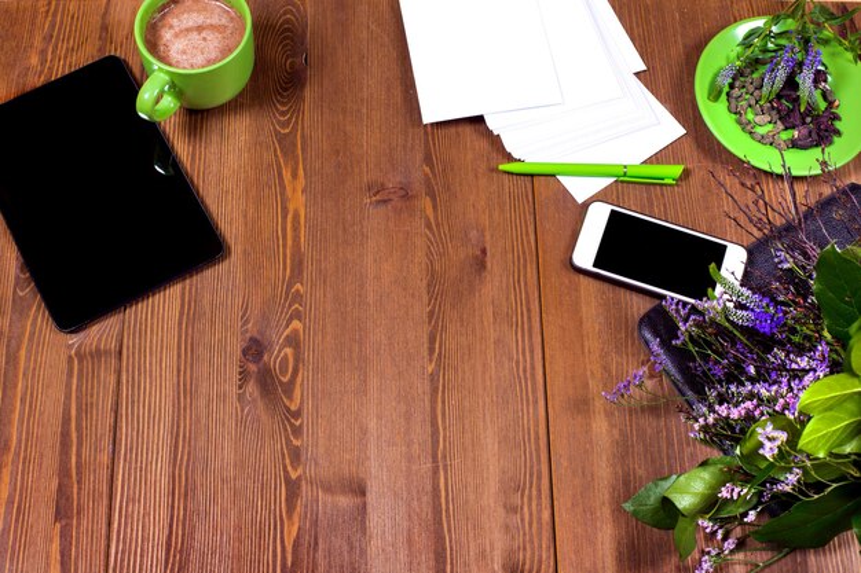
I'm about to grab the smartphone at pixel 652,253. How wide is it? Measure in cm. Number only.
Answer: 5.6
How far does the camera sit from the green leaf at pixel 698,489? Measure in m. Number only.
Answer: 0.946
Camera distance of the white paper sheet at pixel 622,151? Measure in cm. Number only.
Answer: 112.4
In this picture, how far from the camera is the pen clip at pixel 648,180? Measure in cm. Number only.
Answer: 111.3
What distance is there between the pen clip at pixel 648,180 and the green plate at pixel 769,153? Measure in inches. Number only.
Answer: 3.8
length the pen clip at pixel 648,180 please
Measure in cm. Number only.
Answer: 4.5
